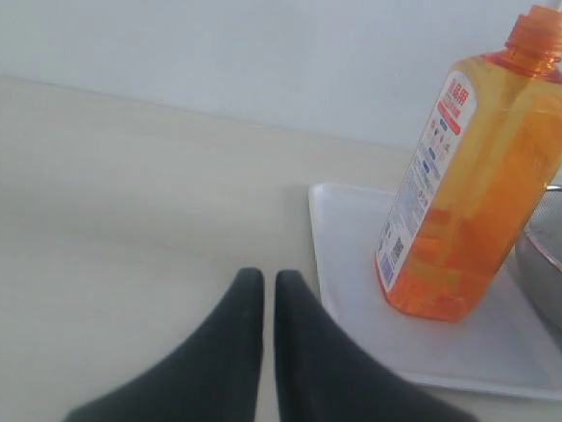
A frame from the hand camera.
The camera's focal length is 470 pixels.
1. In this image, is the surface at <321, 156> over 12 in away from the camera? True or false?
true
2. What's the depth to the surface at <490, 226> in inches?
13.7 in
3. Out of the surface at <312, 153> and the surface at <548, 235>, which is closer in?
the surface at <548, 235>
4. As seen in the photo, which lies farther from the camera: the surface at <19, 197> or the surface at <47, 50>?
the surface at <47, 50>
